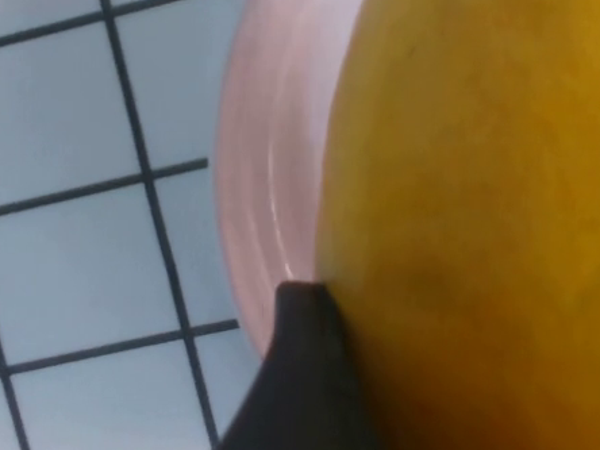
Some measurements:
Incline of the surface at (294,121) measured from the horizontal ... 20 deg
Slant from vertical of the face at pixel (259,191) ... 47 deg
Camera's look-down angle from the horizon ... 79 deg
